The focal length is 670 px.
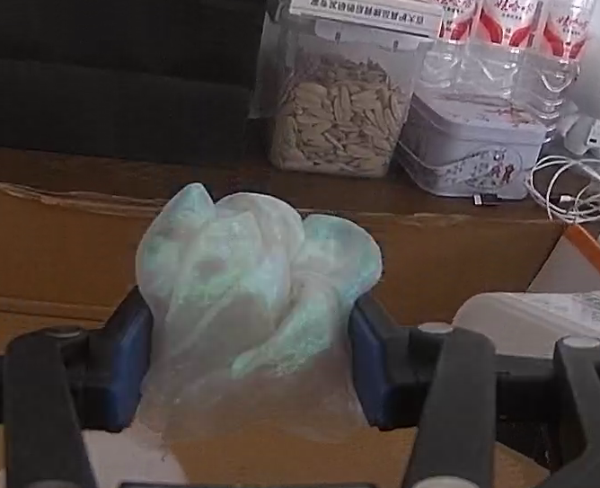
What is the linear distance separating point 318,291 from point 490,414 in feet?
0.184

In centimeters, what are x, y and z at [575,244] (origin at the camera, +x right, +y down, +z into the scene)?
(14.6, 0.4, 33.6)

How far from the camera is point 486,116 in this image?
0.521m

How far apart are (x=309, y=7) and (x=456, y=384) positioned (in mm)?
342

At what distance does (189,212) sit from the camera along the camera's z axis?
141 millimetres

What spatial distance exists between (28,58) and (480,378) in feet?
1.406

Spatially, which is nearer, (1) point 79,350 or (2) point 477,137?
(1) point 79,350

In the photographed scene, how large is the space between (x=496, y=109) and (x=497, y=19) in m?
0.084

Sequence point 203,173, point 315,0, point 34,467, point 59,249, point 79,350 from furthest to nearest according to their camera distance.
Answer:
point 203,173
point 315,0
point 59,249
point 79,350
point 34,467

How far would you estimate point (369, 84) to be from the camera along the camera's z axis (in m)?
0.491

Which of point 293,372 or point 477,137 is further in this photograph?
point 477,137

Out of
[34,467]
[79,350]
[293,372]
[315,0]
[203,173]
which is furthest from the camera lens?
[203,173]

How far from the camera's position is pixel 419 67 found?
484mm

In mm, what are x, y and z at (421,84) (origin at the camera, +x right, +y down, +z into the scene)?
(106, -134, 560)

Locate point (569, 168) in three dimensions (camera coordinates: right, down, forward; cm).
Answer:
(25.3, -6.3, 59.0)

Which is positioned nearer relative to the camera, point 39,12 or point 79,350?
point 79,350

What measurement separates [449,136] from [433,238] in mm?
194

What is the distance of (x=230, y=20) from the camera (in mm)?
441

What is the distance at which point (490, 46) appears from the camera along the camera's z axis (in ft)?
1.830

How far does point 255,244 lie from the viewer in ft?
0.441

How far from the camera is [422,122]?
0.525 metres

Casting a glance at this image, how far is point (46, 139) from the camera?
18.19 inches
